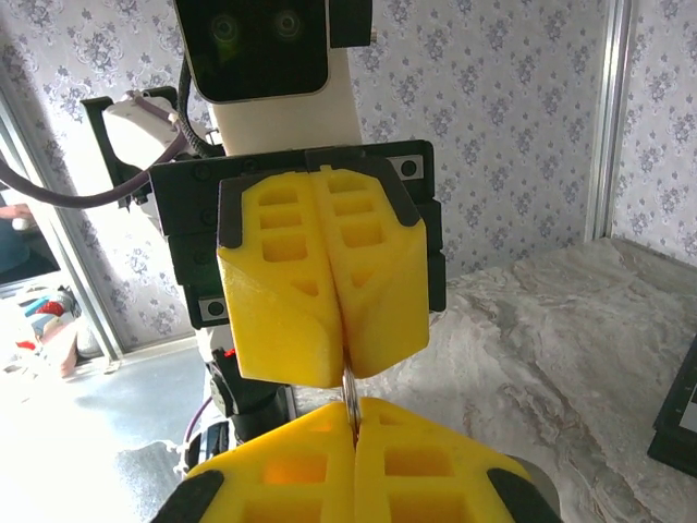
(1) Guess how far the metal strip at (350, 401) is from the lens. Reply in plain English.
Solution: Around 84 millimetres.
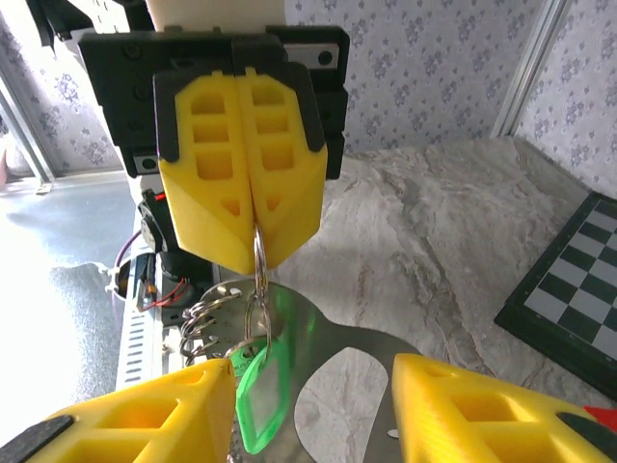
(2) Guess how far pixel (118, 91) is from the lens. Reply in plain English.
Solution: Around 139 millimetres.
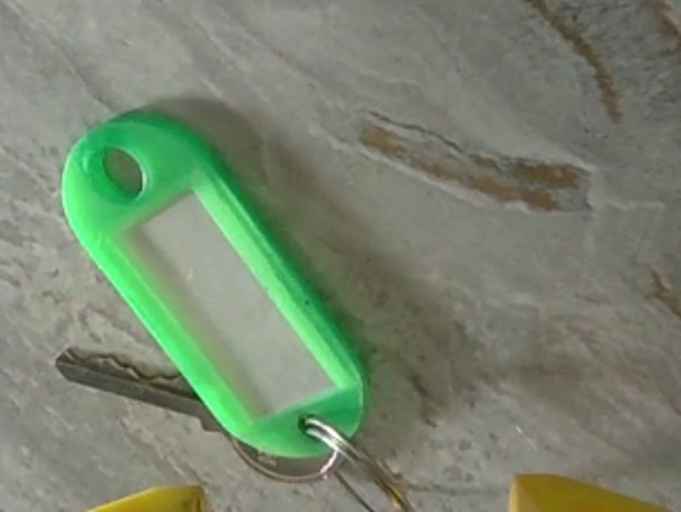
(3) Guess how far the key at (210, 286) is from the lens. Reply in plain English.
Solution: Around 106 millimetres.
